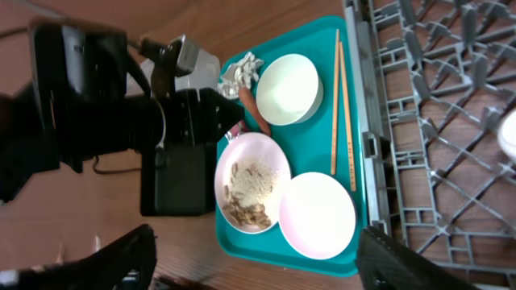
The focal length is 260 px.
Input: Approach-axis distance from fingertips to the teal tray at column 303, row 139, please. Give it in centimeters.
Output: 34.1
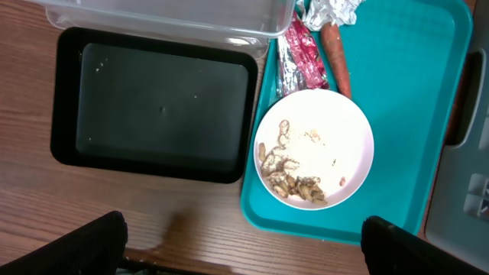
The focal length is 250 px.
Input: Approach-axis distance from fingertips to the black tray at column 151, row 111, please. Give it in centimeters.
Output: 28.5
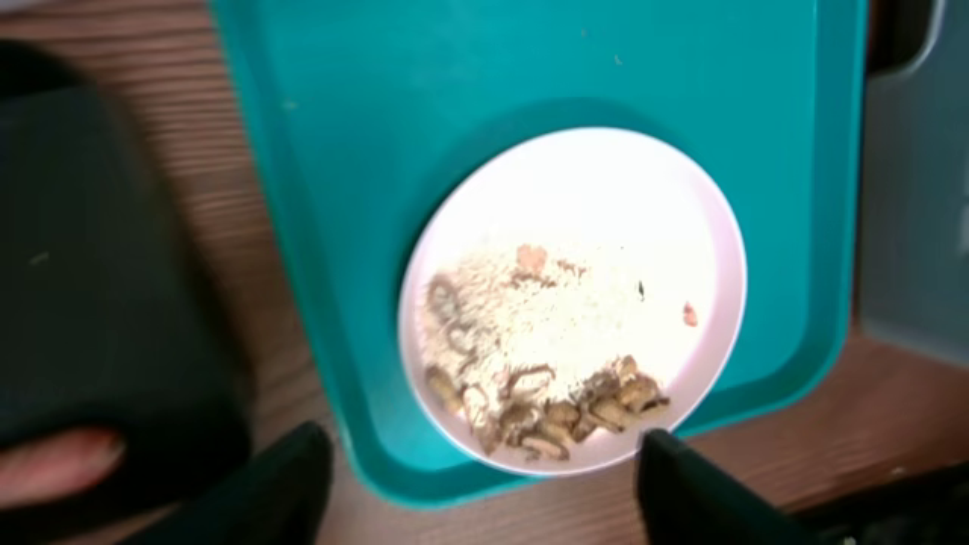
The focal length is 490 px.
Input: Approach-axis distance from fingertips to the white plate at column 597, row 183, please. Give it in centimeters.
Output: 16.9
